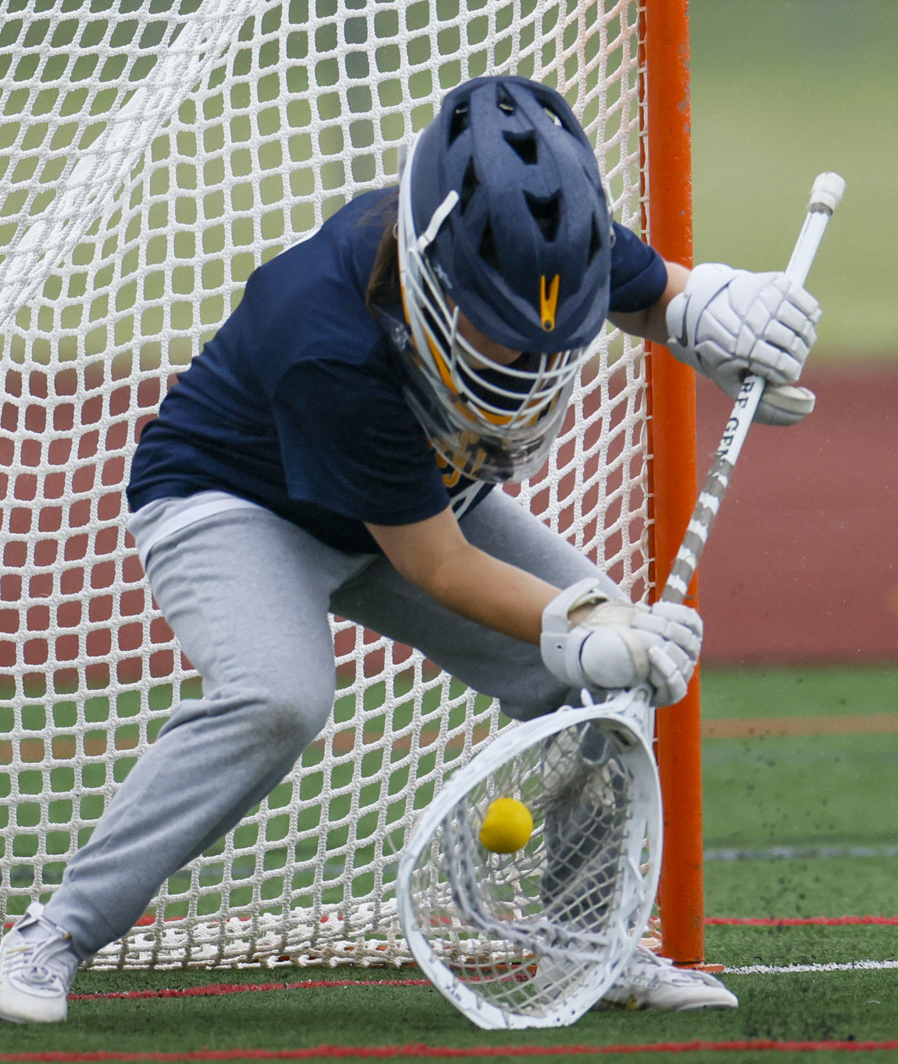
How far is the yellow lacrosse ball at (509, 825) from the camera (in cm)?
1626.0
